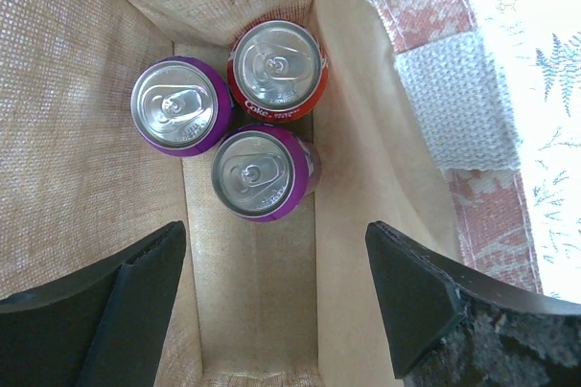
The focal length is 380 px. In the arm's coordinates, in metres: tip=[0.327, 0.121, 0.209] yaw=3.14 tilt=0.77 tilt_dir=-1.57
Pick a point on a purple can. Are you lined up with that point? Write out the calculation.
Purple can: pixel (181, 99)
Spot straight below the gripper: (277, 198)
Gap right in the image ≈ -0.059 m
Gap up in the image ≈ 0.061 m
Image right, in the arm's axes = (cos(yaw), sin(yaw)) = (cos(3.14), sin(3.14)) = (-1.000, 0.002)
Image up, in the arm's axes = (-sin(yaw), cos(yaw)) = (-0.002, -1.000)
Move = gap right × image right + gap up × image up = -0.059 × (-1.000, 0.002) + 0.061 × (-0.002, -1.000) = (0.059, -0.061) m
Target = tip + move = (0.327, 0.121) + (0.059, -0.061) = (0.386, 0.060) m
Length of the move = √(0.059² + (-0.061)²) = 0.085 m
Lined up (within 0.02 m)? 0.085 ≥ 0.02, so no
